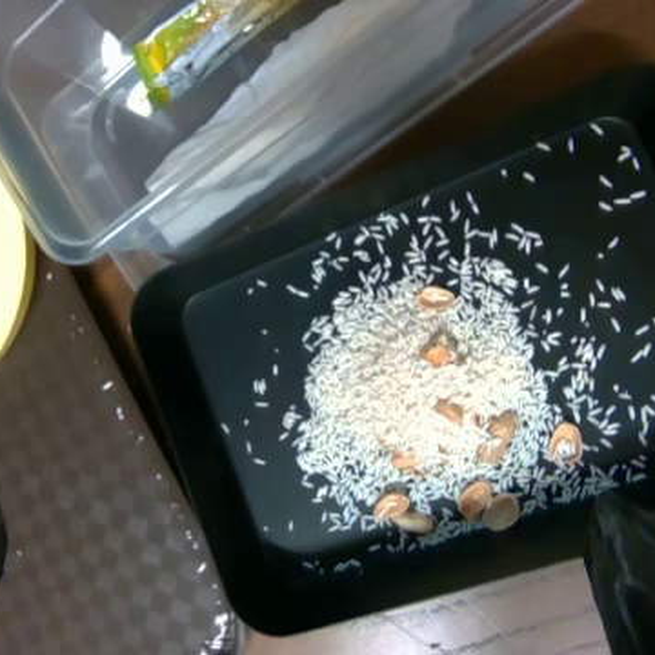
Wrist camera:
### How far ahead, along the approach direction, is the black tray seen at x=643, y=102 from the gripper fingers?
21.0 cm forward.

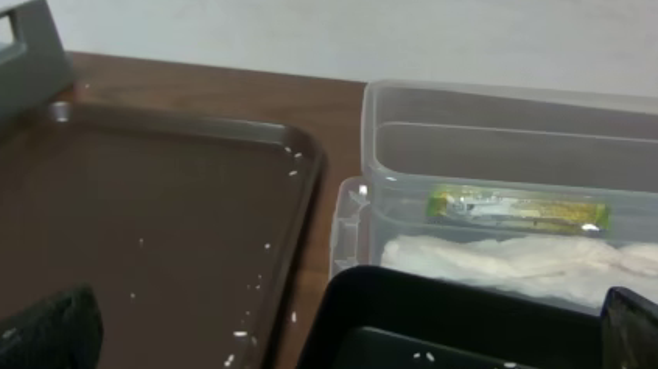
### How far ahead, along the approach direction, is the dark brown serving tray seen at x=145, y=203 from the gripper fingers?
26.1 cm forward.

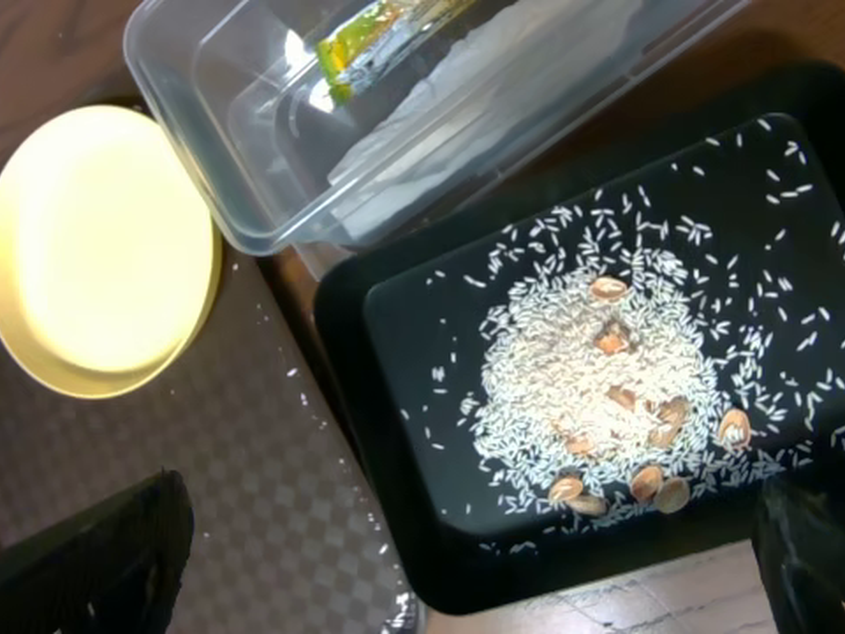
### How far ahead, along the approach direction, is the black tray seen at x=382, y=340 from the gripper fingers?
22.0 cm forward.

